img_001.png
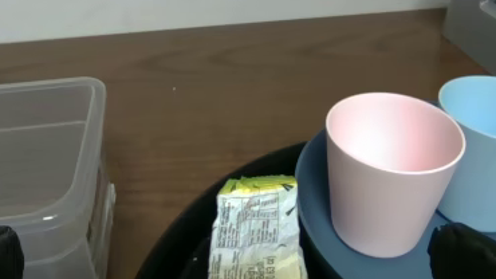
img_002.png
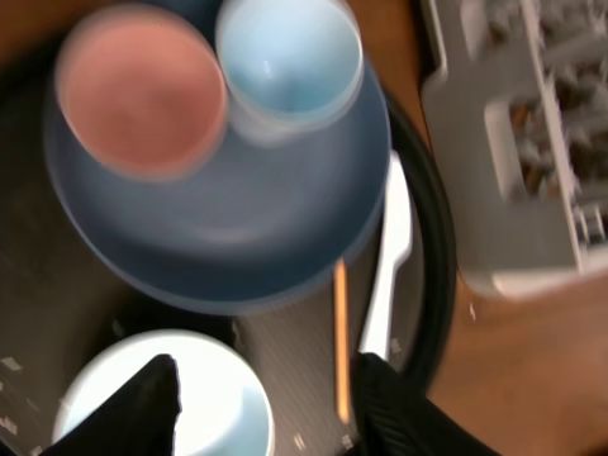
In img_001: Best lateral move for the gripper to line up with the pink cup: right.
